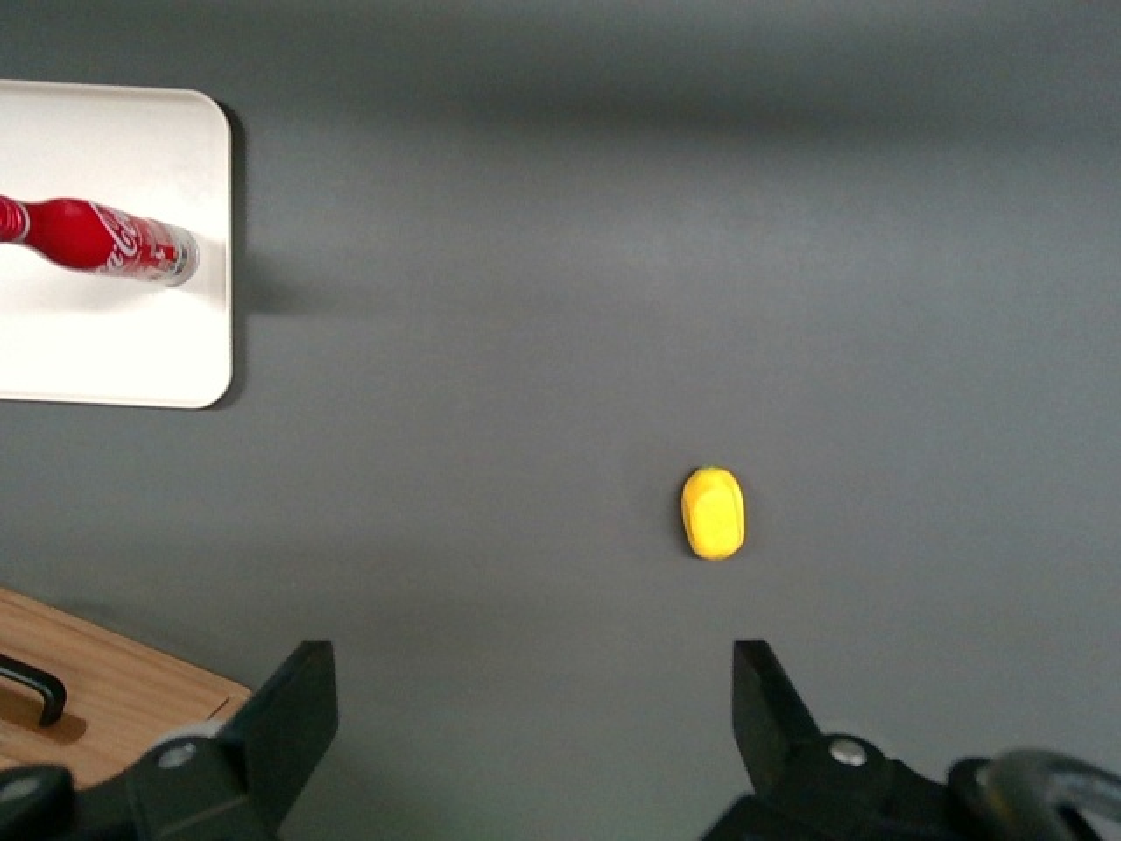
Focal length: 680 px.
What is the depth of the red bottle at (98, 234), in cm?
47.7
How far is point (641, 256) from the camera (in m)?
0.579
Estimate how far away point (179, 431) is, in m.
0.595
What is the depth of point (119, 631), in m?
0.615
